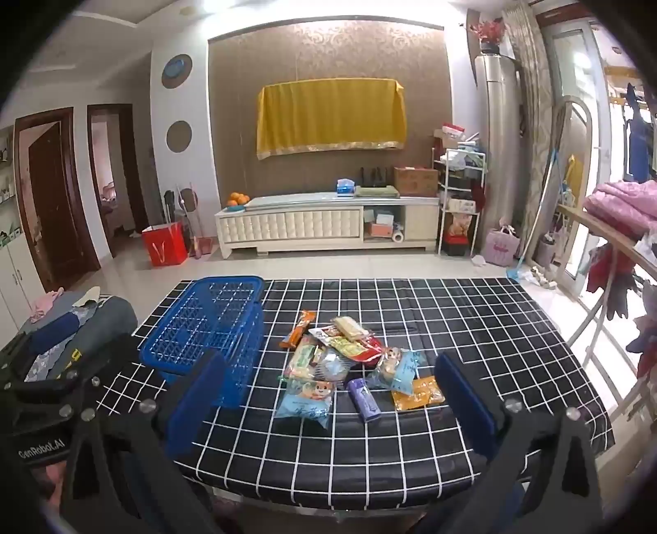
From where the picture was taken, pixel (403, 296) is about 0.63 metres away.
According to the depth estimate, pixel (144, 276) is 1.76 metres from the camera.
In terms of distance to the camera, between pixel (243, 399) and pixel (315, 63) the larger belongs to pixel (315, 63).
